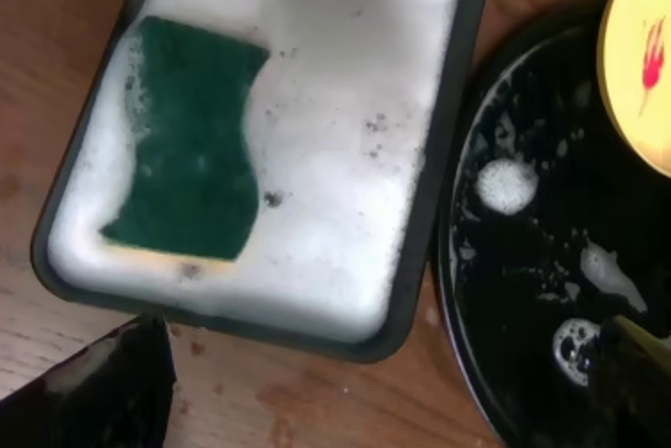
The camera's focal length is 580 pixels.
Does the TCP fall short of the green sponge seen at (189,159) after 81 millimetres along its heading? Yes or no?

Yes.

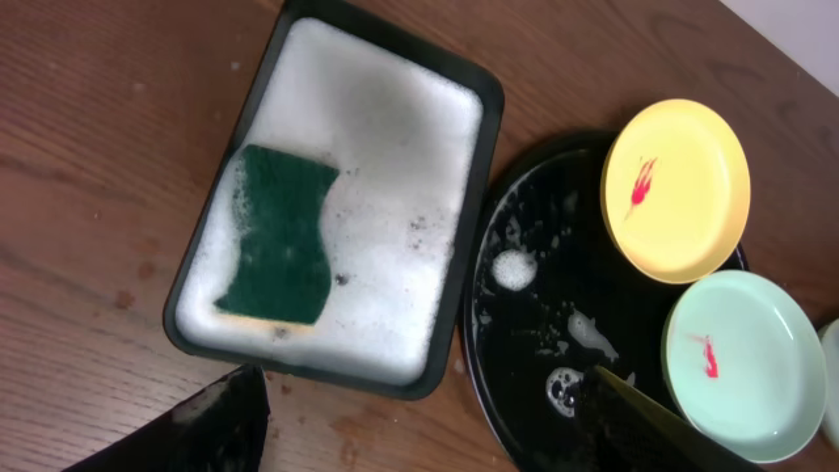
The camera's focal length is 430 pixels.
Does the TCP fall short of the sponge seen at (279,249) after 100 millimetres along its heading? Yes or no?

Yes.

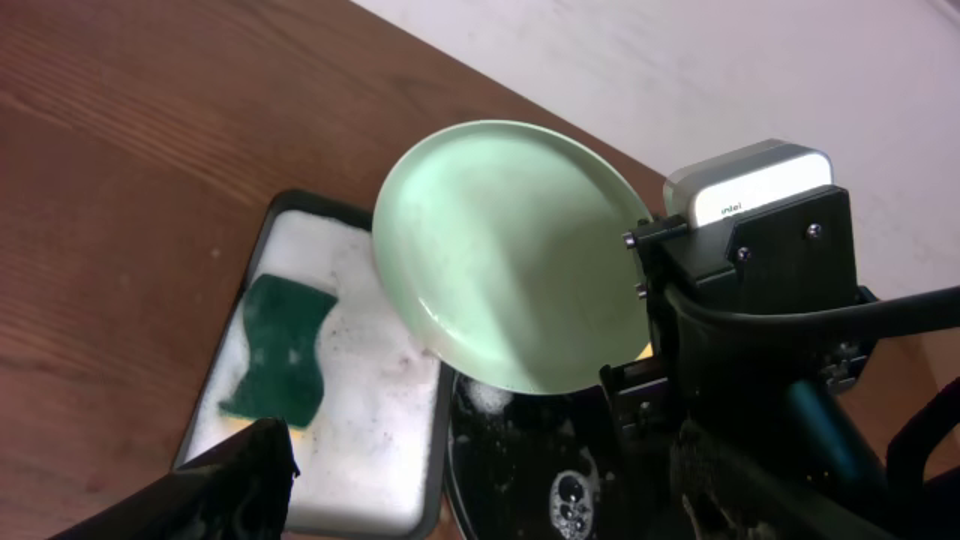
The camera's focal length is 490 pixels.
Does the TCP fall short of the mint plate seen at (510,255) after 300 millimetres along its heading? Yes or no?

No.

